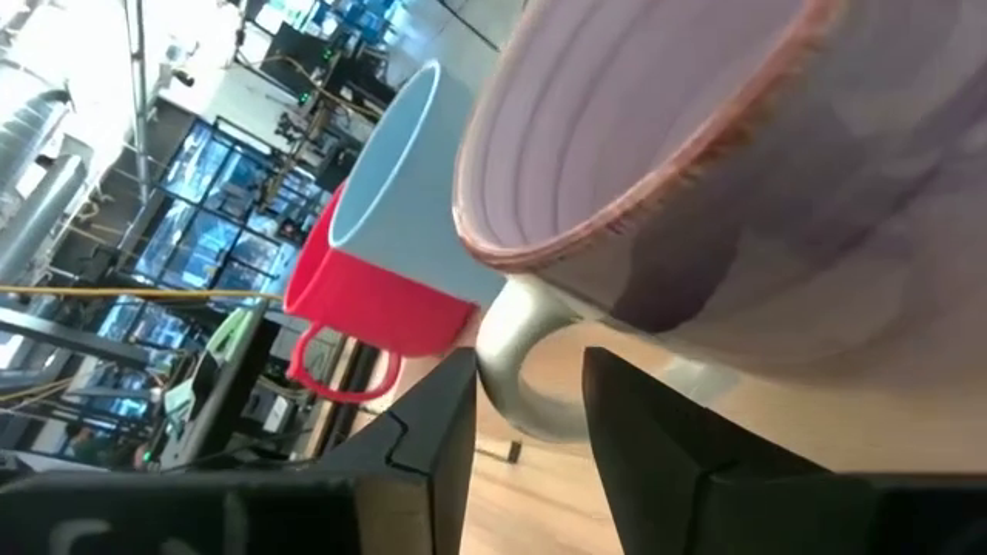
Teleop check: in the wrist view, should I jog up or down to line up with the cup at (392, 228), and how far? -> Up by 1.2 cm.
Say whether the red mug is less than 9.8 cm from the pincer tips. (Y/N) -> N.
Along the approach vector, what's the offset from the TCP to the cup at (392, 228)? -> 7.0 cm.
how far left-right is the cup at (392, 228) relative to the hand -> Left by 4.4 cm.
